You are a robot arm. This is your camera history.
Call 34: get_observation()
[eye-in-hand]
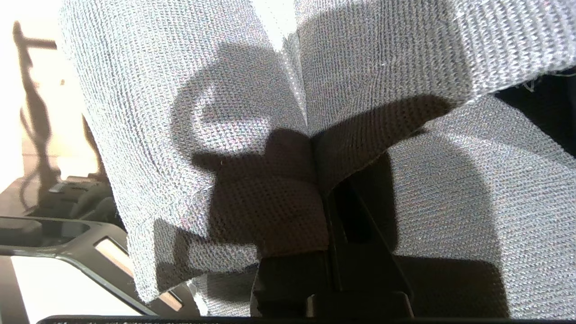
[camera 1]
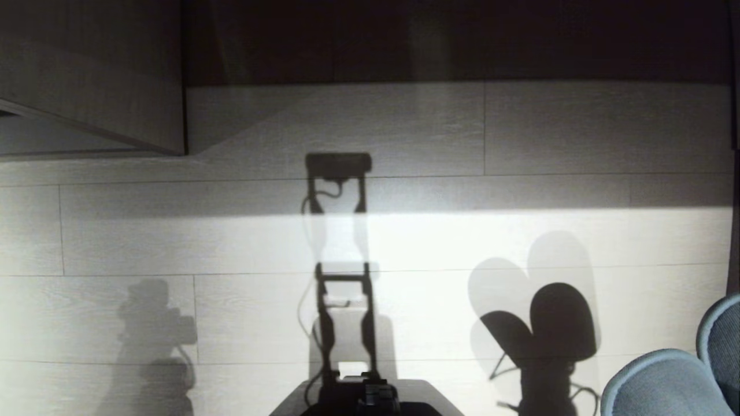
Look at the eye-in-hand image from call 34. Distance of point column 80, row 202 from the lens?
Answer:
406 millimetres
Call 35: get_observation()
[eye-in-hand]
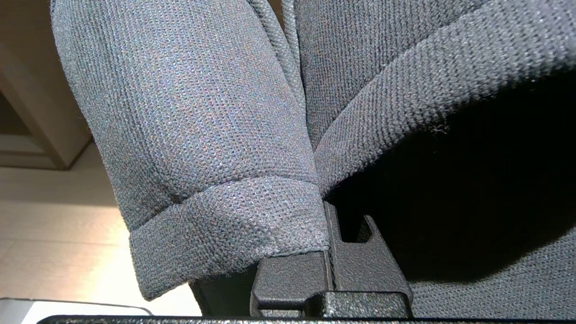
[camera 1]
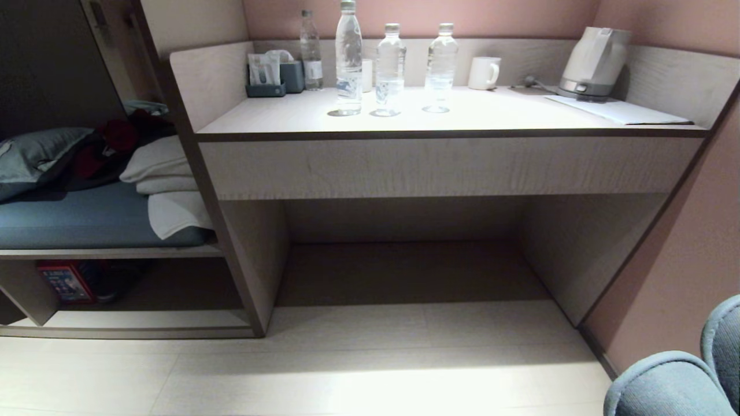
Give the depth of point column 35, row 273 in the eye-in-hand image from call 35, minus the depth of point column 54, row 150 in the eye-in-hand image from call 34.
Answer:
224 millimetres
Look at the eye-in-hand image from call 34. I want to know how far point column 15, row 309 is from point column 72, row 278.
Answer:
81 millimetres
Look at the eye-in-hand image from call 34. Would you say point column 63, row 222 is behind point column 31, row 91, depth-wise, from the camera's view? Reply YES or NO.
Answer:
NO
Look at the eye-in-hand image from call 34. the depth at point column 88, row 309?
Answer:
283 millimetres
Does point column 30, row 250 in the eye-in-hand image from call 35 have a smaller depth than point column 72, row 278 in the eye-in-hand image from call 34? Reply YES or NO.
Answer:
NO
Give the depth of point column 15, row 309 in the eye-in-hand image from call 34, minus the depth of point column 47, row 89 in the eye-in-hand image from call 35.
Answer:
-533 millimetres
